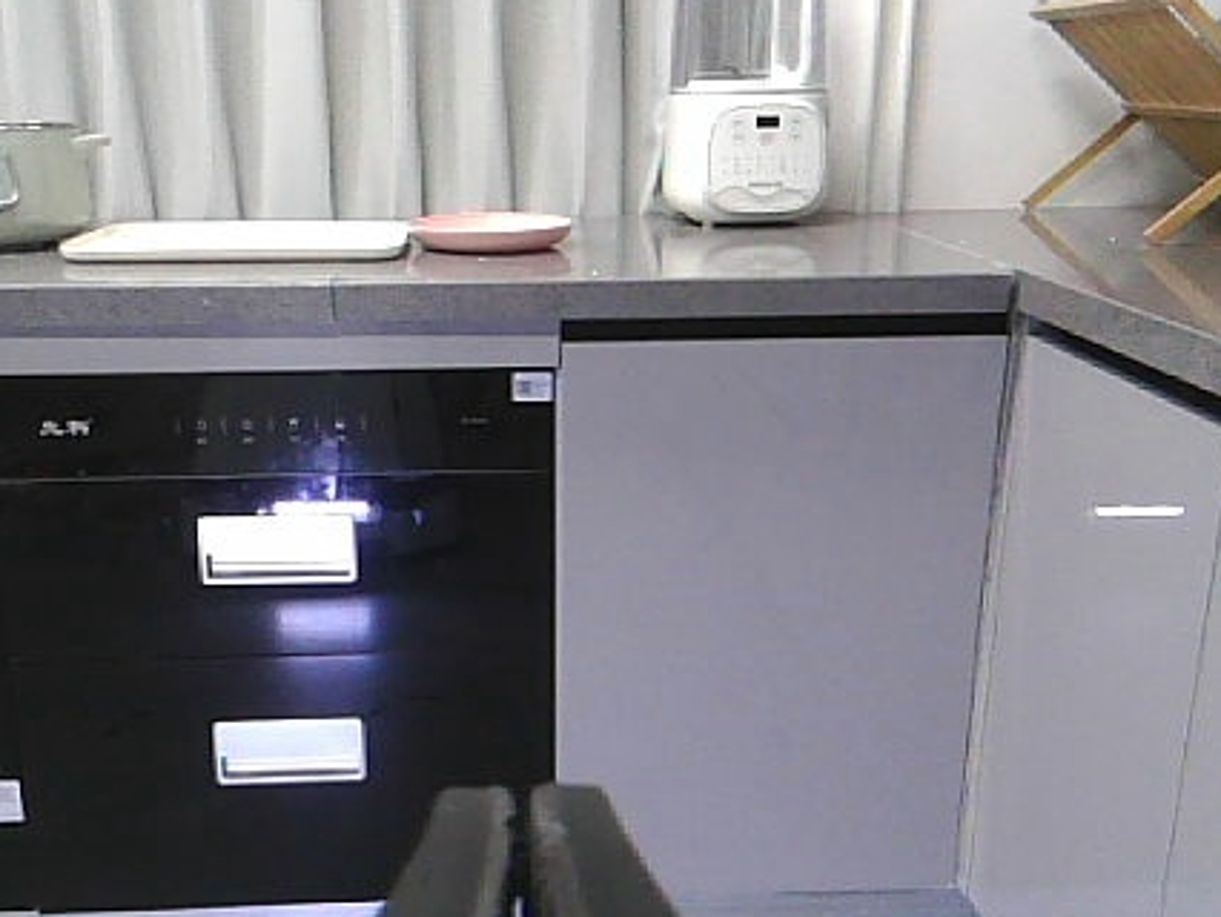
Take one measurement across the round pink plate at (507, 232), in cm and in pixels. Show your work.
True size ~ 18.2 cm
Edges: (411, 232), (568, 232)
Apparent size = 568 - 411 = 157 px
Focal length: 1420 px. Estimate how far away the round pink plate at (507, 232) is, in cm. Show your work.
Depth = focal length * true size / apparent size = 1420 * 18.2 / 157 = 164.6 cm
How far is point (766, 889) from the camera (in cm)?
161.9
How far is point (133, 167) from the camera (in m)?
1.987
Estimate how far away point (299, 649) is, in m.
1.494
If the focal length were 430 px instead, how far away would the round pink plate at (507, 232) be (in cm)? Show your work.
Depth = focal length * true size / apparent size = 430 * 18.2 / 157 = 49.8 cm
